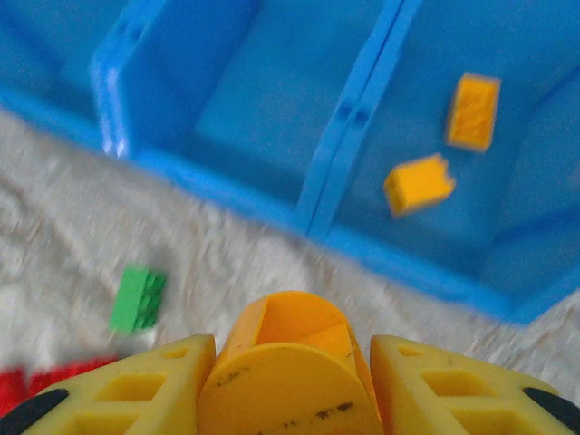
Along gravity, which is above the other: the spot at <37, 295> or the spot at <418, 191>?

spot at <418, 191>

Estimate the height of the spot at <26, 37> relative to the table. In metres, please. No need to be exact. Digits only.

0.05

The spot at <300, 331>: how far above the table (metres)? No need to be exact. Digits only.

0.19

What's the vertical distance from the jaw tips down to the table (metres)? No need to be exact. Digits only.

0.20

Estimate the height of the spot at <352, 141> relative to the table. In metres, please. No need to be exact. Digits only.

0.11

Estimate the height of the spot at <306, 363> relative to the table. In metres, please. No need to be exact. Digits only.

0.22

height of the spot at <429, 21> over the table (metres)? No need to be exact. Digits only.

0.03

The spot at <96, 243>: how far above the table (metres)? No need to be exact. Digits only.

0.00

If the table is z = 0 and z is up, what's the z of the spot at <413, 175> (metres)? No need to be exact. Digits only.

0.04

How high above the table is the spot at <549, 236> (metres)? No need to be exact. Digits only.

0.07

